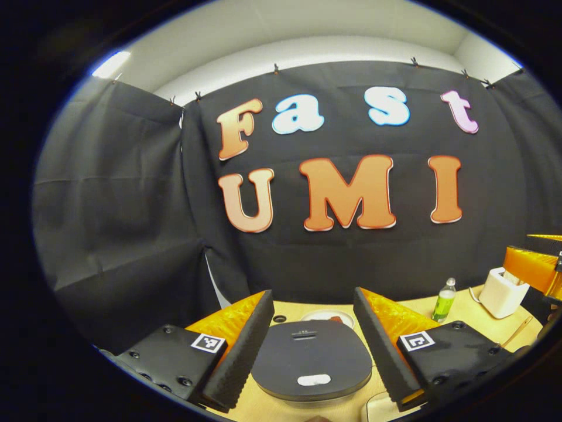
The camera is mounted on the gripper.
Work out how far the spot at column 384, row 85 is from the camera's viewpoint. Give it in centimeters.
56.3 cm
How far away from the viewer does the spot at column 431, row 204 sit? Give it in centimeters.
53.8 cm
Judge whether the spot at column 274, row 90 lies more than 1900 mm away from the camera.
Nope
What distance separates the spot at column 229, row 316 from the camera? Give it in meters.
0.097 m
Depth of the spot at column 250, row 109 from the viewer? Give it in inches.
32.6 in
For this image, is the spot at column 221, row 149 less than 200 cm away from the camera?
Yep
